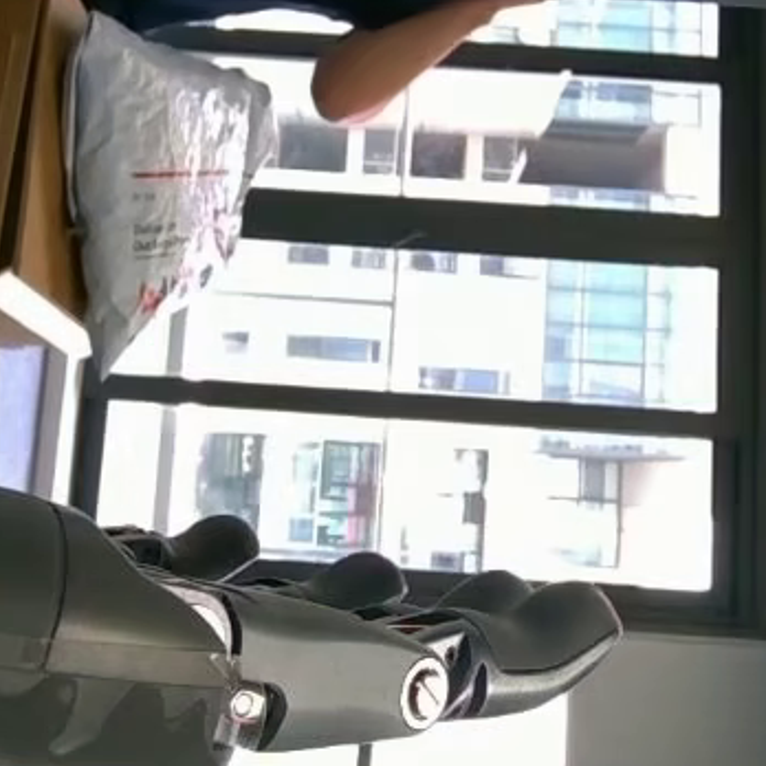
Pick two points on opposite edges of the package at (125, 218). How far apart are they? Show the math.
Real size ≈ 20.7 cm
Opposite edges: (86, 312), (193, 57)
Size in pixels = √((193 - 86)² + (312 - 57)²) = 277 px
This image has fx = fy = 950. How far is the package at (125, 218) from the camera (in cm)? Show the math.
Depth = focal length · real size / size in pixels = 950 · 20.7 / 277 = 71.0 cm
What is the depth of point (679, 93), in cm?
335.2
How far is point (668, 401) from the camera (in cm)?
327.1
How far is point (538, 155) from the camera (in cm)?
341.5
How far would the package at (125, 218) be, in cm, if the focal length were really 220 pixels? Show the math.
Depth = focal length · real size / size in pixels = 220 · 20.7 / 277 = 16.4 cm
